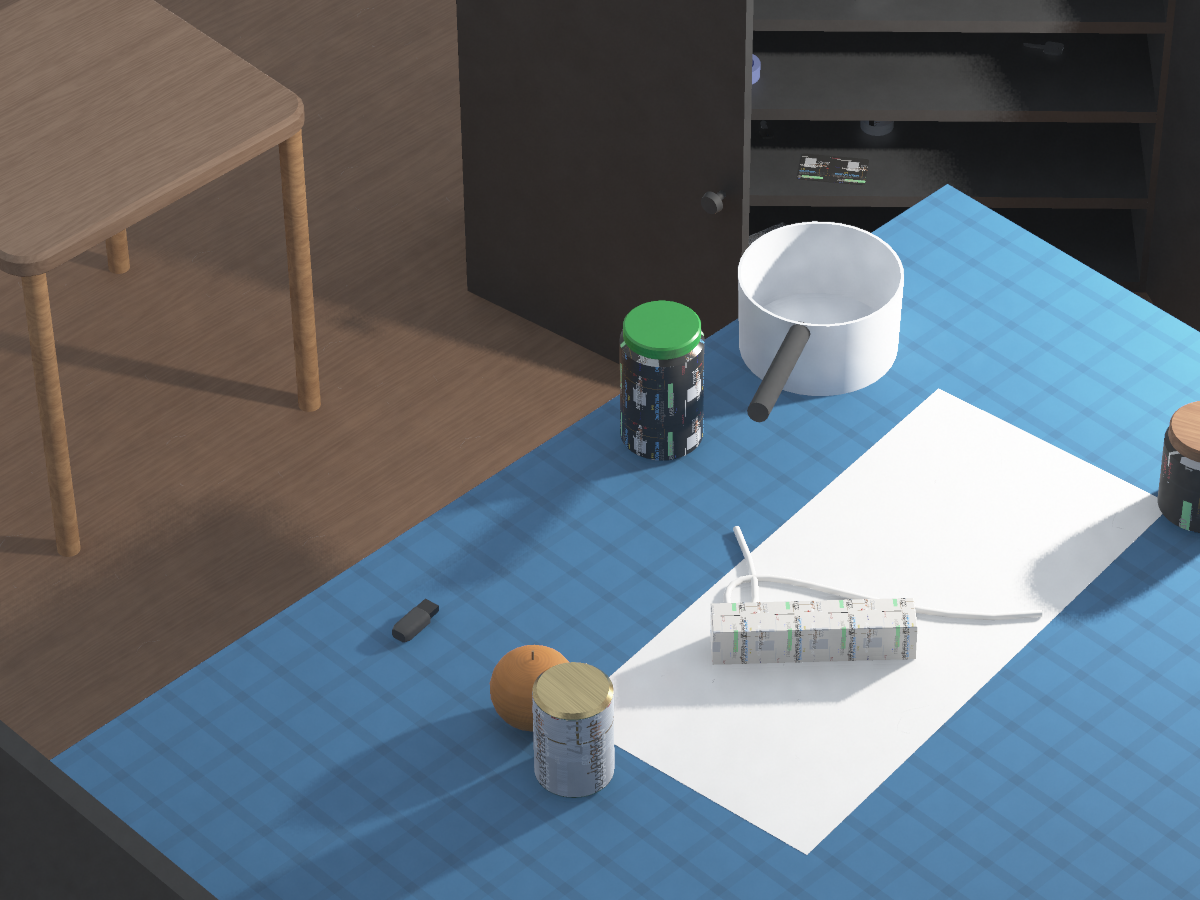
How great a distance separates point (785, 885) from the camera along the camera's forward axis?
3667mm

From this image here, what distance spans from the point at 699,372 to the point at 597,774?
0.495m

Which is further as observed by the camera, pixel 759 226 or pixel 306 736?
pixel 759 226

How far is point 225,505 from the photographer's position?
16.233ft

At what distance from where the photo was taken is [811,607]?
3874 millimetres

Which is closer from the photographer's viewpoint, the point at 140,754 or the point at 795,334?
the point at 140,754

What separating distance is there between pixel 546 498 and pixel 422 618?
22.0cm

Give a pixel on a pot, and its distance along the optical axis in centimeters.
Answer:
[817,311], 426.6 centimeters

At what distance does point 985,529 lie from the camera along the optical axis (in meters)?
4.018

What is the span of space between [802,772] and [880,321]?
1.866 ft

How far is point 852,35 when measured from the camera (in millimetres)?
5173

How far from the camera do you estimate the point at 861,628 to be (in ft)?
12.640

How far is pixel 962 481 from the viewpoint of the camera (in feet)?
13.356

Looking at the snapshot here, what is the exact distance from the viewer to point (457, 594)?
3.955m

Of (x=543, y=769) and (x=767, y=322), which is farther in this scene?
(x=767, y=322)

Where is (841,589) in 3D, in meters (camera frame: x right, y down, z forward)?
(0.234, 0.135, 3.945)

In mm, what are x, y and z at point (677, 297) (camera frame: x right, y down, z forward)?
(95, -187, 4992)

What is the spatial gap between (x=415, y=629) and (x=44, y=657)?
3.198 feet
